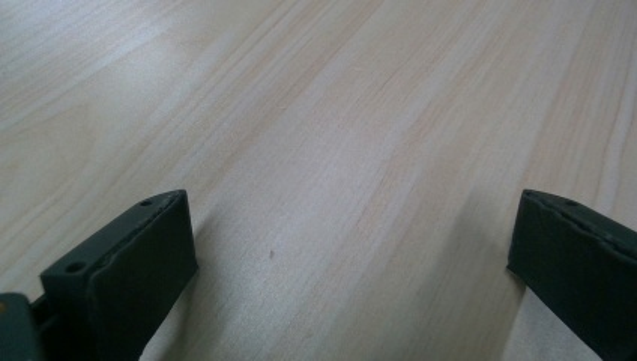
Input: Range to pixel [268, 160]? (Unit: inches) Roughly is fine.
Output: That's 4 inches.
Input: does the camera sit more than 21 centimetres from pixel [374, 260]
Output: No.
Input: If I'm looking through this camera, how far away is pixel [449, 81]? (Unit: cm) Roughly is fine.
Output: Its depth is about 13 centimetres.
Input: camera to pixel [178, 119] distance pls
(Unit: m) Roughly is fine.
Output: Close to 0.12 metres.
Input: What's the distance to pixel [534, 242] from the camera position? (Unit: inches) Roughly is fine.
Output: 3 inches, roughly.
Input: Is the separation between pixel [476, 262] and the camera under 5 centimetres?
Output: No.
